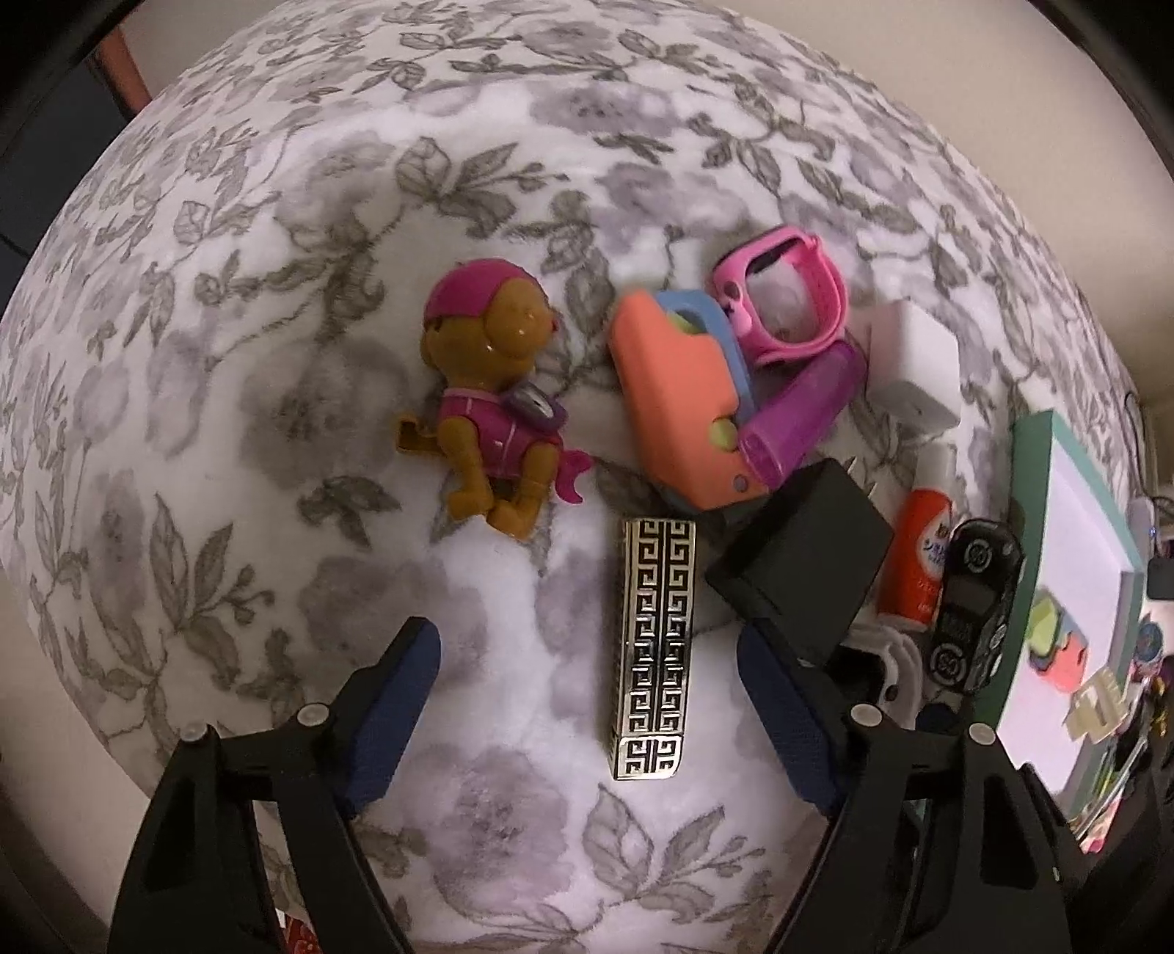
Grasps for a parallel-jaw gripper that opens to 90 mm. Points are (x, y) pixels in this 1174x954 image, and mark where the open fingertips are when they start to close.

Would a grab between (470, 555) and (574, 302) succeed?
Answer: Yes

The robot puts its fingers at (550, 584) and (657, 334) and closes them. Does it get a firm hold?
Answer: No

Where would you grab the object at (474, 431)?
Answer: [[406, 438], [597, 379]]

